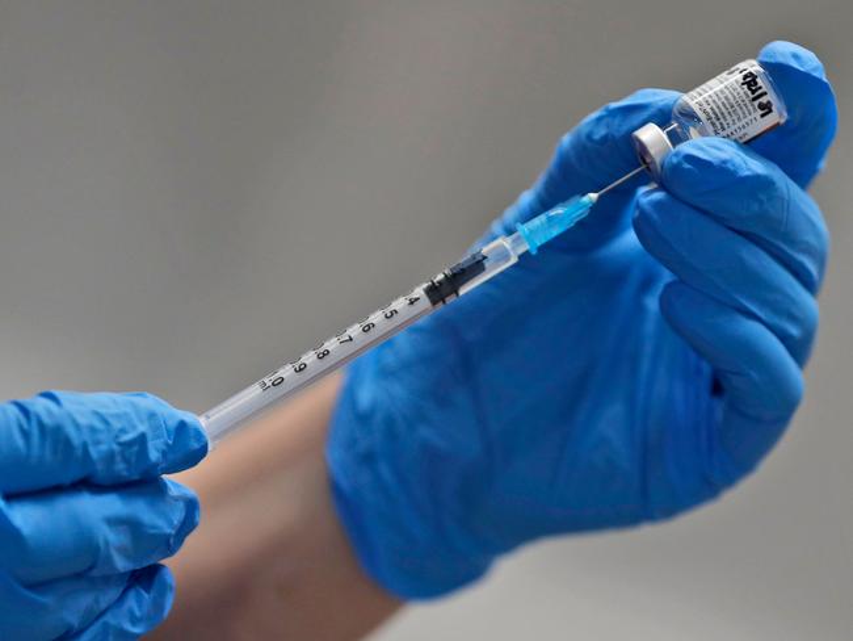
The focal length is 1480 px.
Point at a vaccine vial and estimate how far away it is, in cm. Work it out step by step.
Position in the image: (715, 113)
Opposite edges: (635, 149), (774, 87)
Apparent size = sqrt((774 - 635)^2 + (149 - 87)^2) = 152 px
Physical size ≈ 3.5 cm
Distance = focal length * physical size / apparent size = 1480 * 3.5 / 152 = 34.1 cm
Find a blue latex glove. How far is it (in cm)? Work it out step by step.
Position in the image: (599, 353)
Opposite edges: (362, 562), (835, 125)
Apparent size = sqrt((835 - 362)^2 + (562 - 125)^2) = 644 px
Physical size ≈ 17.1 cm
Distance = focal length * physical size / apparent size = 1480 * 17.1 / 644 = 39.3 cm
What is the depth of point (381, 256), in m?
0.53
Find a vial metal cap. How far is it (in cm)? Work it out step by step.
Position in the image: (651, 147)
Opposite edges: (647, 125), (658, 179)
Apparent size = sqrt((658 - 647)^2 + (179 - 125)^2) = 55 px
Physical size ≈ 1.3 cm
Distance = focal length * physical size / apparent size = 1480 * 1.3 / 55 = 35.0 cm
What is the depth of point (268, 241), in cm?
52.7
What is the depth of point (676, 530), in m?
0.50
